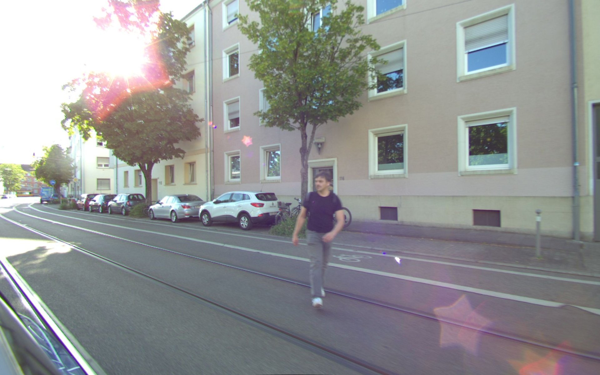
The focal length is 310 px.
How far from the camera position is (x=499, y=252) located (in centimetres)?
769

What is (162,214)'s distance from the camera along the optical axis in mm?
17246

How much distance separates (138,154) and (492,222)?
17.2 m

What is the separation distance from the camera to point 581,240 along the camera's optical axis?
8425 mm

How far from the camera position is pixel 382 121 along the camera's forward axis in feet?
40.9

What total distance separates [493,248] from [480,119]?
4.39 m

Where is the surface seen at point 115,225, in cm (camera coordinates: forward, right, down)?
(1648, -951, 202)

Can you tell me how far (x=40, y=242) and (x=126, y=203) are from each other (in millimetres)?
12180

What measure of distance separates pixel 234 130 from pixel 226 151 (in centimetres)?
133

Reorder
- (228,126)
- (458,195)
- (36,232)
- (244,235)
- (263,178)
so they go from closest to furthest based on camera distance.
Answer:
1. (458,195)
2. (244,235)
3. (36,232)
4. (263,178)
5. (228,126)

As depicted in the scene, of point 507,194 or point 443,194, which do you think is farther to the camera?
point 443,194

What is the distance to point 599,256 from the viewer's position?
6939 mm

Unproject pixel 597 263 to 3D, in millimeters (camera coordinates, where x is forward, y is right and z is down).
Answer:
(6435, 6233, 1552)

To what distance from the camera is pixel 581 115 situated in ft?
27.9

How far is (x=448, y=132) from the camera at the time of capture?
10.8 m

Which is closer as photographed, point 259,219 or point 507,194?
point 507,194

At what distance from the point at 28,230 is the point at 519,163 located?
62.7ft

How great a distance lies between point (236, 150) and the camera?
18924 mm

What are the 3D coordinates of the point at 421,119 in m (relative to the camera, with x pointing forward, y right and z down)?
(11.45, 4.63, -2.38)

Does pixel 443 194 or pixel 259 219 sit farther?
pixel 259 219

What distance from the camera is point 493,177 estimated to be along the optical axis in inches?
391

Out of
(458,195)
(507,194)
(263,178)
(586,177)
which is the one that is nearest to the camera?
(586,177)

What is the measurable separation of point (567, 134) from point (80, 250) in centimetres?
1390
